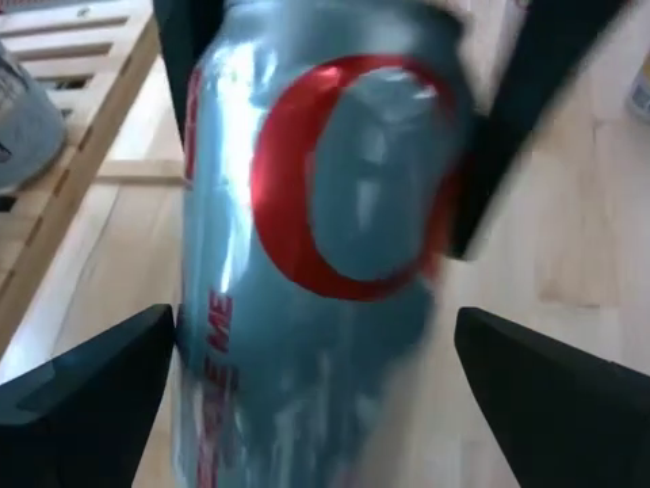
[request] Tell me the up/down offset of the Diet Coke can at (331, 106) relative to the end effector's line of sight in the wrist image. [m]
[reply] up: 0.053
